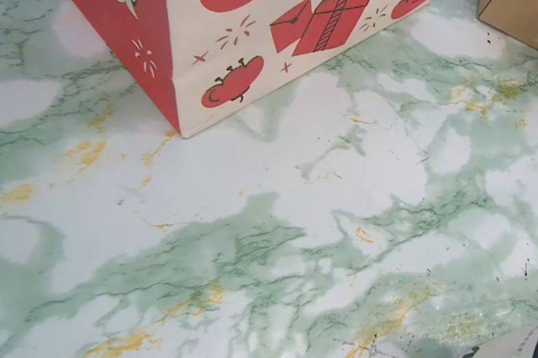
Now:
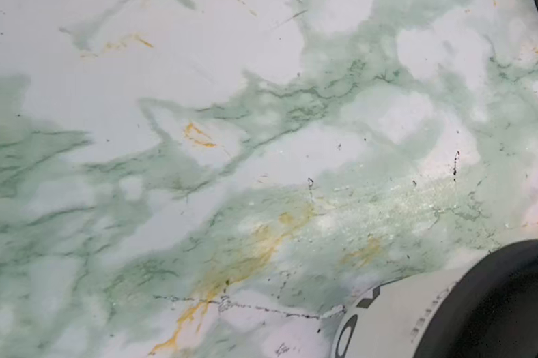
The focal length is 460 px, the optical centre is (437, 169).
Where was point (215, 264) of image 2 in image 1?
[368, 322]
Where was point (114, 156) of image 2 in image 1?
[317, 244]
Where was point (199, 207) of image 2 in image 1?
[361, 282]
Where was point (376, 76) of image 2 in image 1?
[472, 202]
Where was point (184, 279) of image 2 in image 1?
[350, 329]
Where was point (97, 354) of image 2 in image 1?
out of view
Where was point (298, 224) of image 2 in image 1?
[420, 300]
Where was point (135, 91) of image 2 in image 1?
[330, 204]
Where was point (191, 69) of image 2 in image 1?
[361, 193]
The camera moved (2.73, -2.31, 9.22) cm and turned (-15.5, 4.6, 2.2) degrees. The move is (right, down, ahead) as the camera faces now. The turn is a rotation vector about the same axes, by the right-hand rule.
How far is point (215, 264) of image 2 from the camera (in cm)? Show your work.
Match in image 1: (368, 322)
Lens distortion: small, but non-square pixels can throw off triangulation
Depth ≈ 17.7 cm
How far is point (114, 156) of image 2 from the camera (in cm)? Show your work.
Match in image 1: (317, 244)
Lens distortion: small
With the camera's turn undone = (317, 244) rotated by (15.5, -4.6, -2.2) degrees = (278, 124)
Disparity in x = 278 - 114 = 164 px
Pixels from centre = 278 - 437 = -159 px
Depth = (focal length × move right - pixels from centre × move ahead) / disparity = (460 × 2.73 - (-159) × 9.22) / 164 = (1255.8 - (-1465.98)) / 164 = 2721.78 / 164 = 16.6 cm
